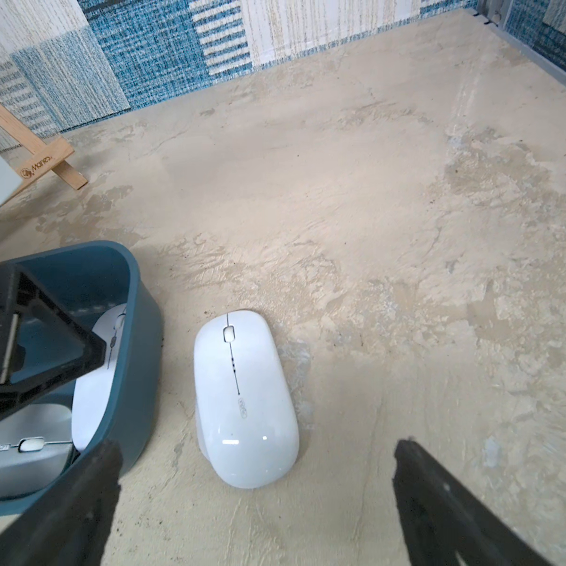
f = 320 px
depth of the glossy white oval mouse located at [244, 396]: 193 millimetres.
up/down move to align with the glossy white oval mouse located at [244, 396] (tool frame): Down 58 millimetres.
